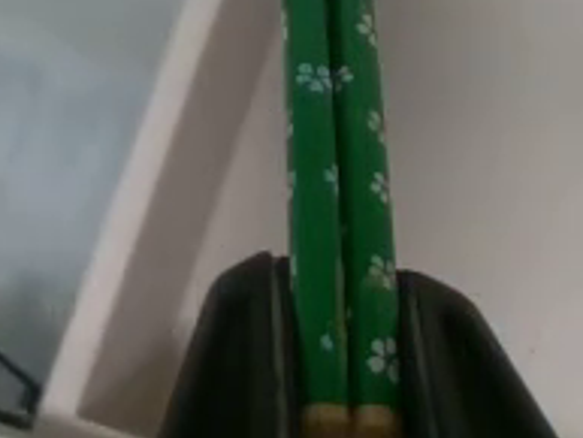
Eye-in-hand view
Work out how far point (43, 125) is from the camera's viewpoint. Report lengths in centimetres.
Depth: 102.9 centimetres.
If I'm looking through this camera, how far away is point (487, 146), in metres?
About 0.644 metres.
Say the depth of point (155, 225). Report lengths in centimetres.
I'd estimate 53.3 centimetres.
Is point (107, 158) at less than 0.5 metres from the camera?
no
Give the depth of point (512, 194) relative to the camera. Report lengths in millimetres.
The depth is 644 millimetres.
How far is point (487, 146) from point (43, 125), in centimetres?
About 54.5 centimetres.
